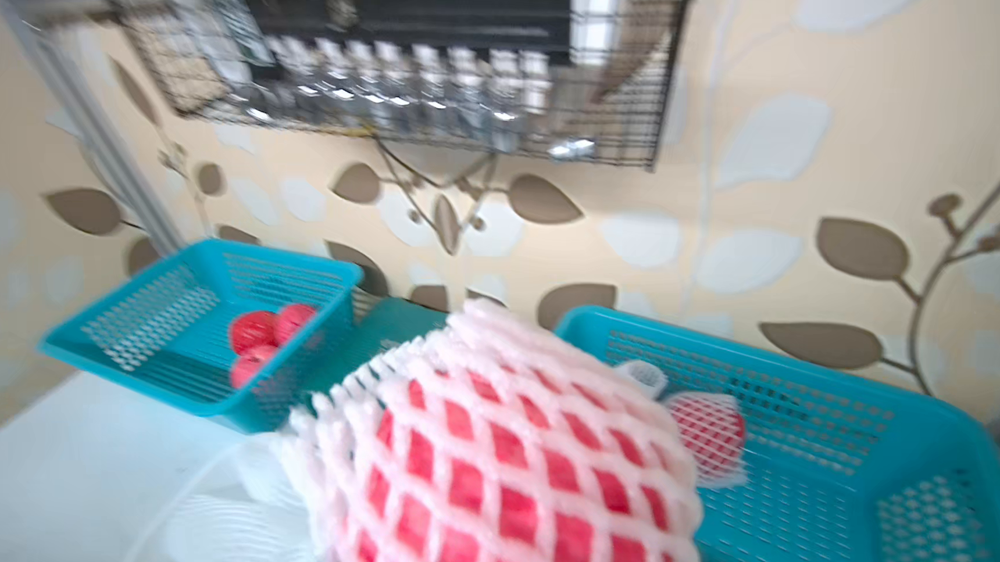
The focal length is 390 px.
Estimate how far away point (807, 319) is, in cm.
39.1
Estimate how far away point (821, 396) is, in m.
0.364
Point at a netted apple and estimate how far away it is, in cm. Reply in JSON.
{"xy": [493, 508], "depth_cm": 6.3}
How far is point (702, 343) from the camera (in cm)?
39.7
